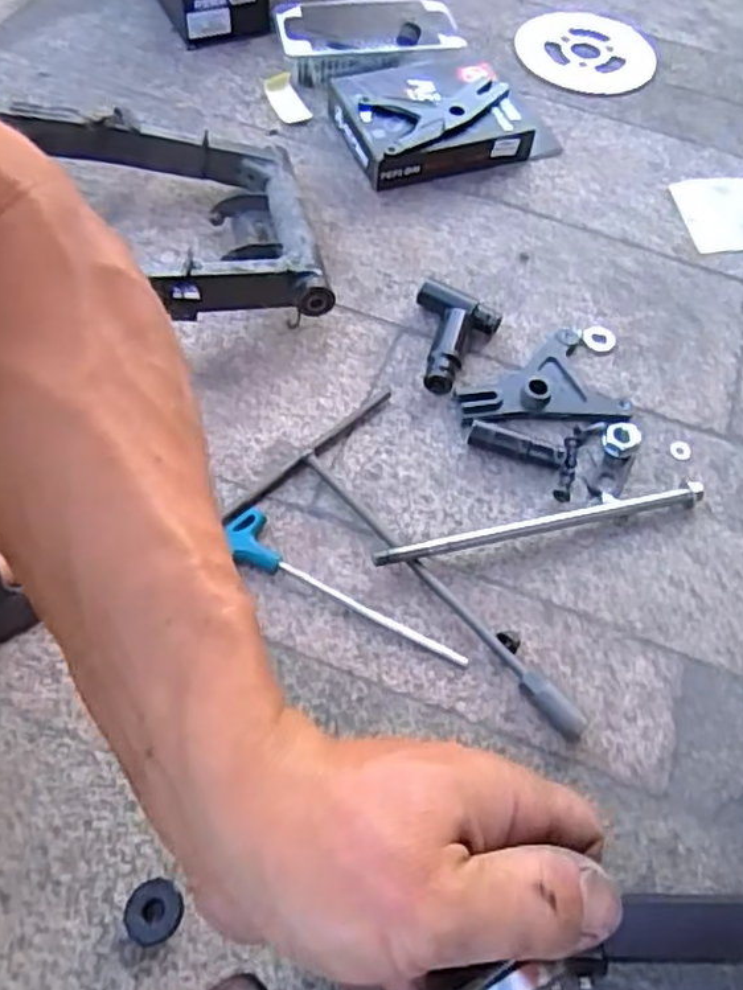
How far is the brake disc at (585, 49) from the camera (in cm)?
102.8
